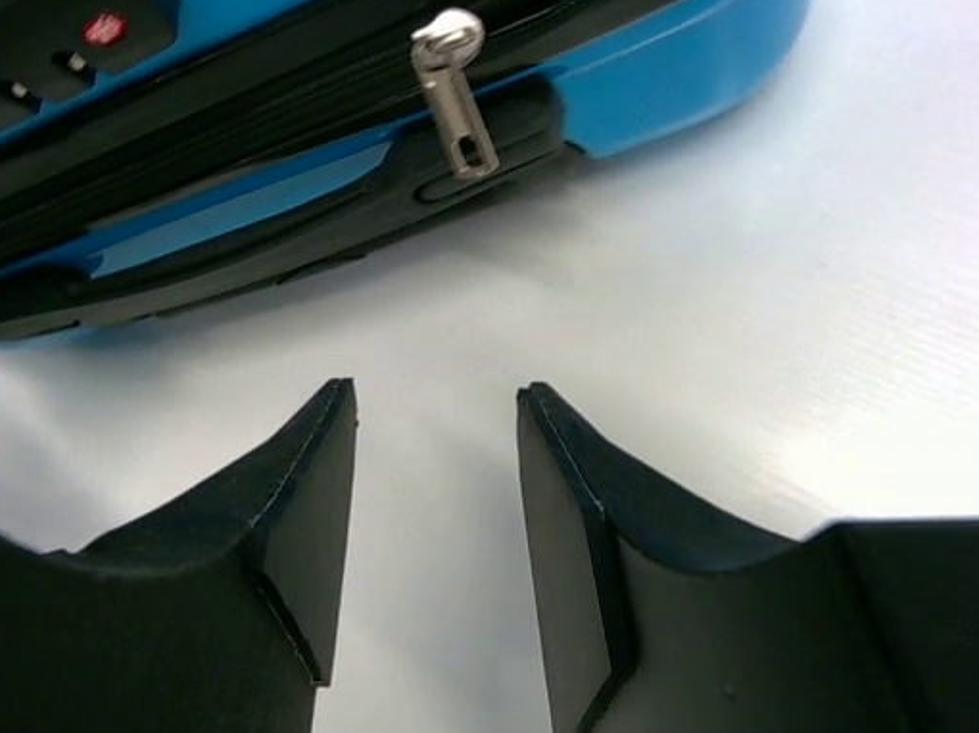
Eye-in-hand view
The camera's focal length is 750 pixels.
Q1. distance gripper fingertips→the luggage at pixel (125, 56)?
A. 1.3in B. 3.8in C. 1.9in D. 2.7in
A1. B.

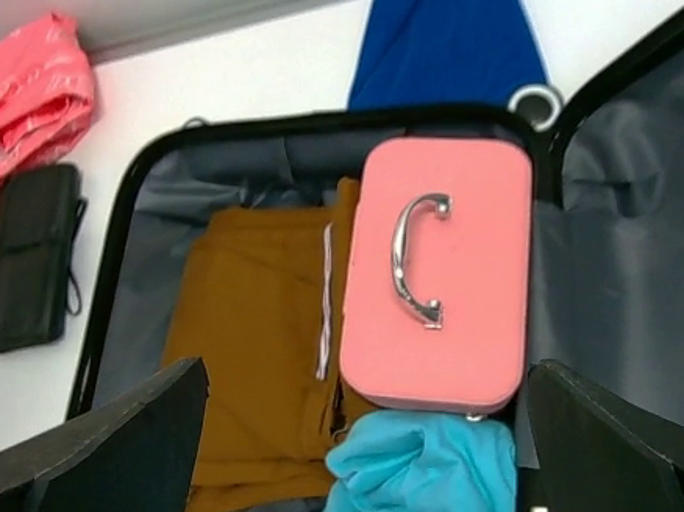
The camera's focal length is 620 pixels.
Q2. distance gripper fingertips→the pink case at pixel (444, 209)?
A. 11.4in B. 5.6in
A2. A.

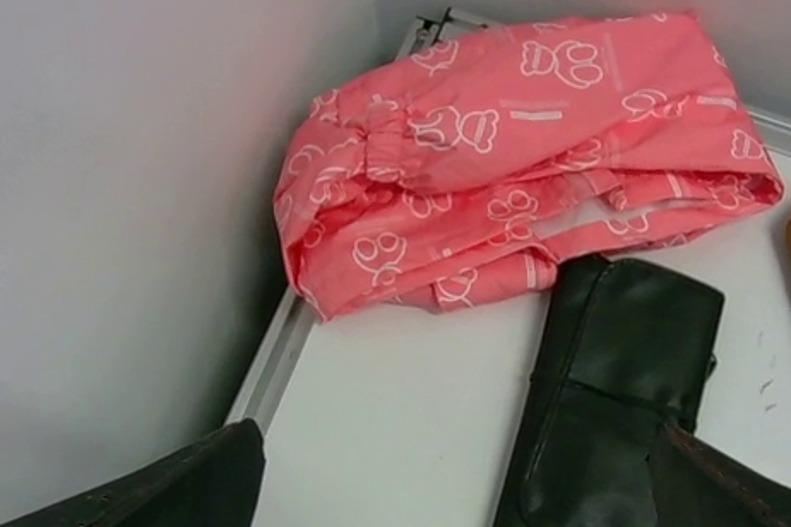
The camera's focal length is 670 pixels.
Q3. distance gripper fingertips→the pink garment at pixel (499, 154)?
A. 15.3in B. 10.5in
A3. A.

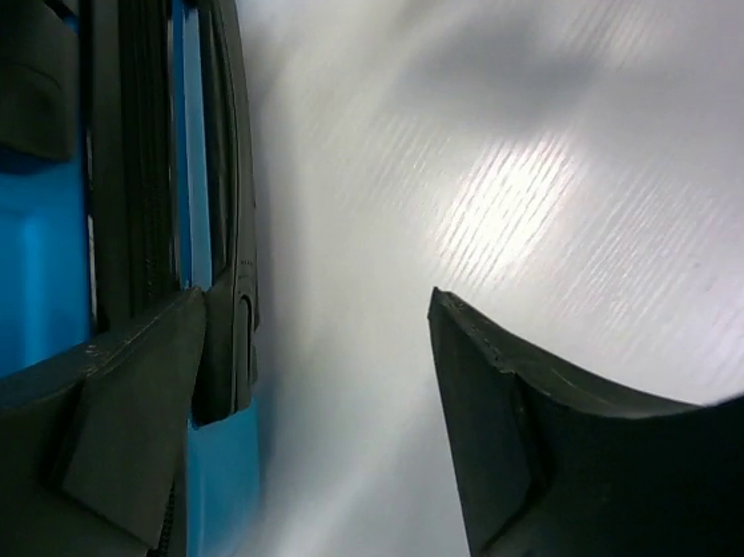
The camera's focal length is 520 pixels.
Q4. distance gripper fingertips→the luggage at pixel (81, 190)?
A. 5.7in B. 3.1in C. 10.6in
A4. B.

